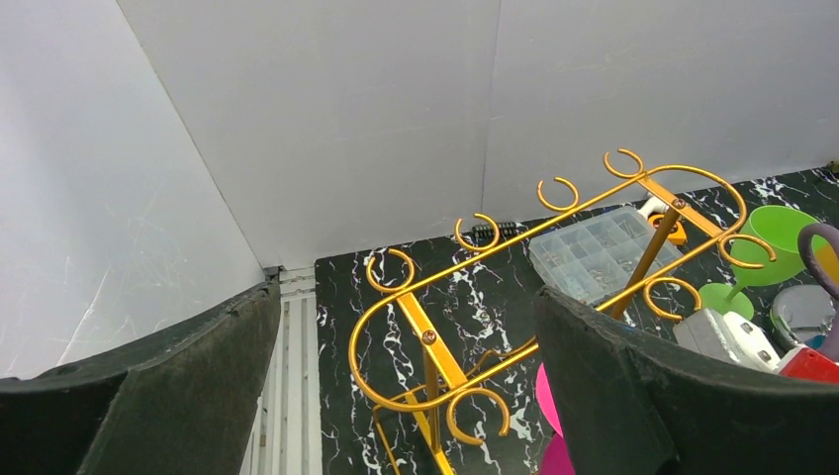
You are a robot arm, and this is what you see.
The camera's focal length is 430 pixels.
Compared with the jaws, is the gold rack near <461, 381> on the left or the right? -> Right.
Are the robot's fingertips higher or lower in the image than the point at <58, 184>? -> Lower.
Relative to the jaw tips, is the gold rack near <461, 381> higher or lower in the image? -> Lower.
